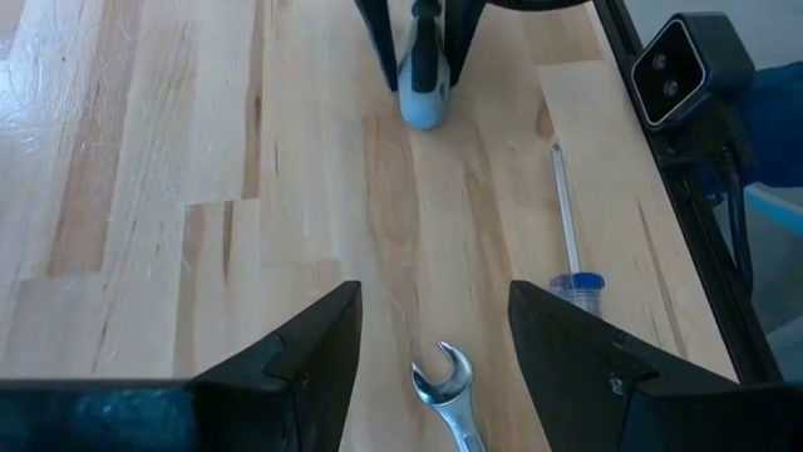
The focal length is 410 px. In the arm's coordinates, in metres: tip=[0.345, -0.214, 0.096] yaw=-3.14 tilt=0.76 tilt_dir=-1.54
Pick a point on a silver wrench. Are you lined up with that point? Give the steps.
Silver wrench: at (448, 392)
Spot straight below the gripper: (430, 349)
Error right in the picture ≈ 0.009 m
Error up in the picture ≈ -0.020 m
Picture right, in the arm's axes = (cos(yaw), sin(yaw)) = (cos(-3.14), sin(-3.14)) = (-1.000, -0.002)
Picture up, in the arm's axes = (-sin(yaw), cos(yaw)) = (0.002, -1.000)
Move = error right × picture right + error up × picture up = 0.009 × (-1.000, -0.002) + (-0.020) × (0.002, -1.000) = (-0.009, 0.020) m
New position = tip + move = (0.345, -0.214) + (-0.009, 0.020) = (0.336, -0.194) m
Length of the move = √((-0.009)² + 0.020²) = 0.022 m
Lined up (within 0.02 m)? 0.022 ≥ 0.02, so no
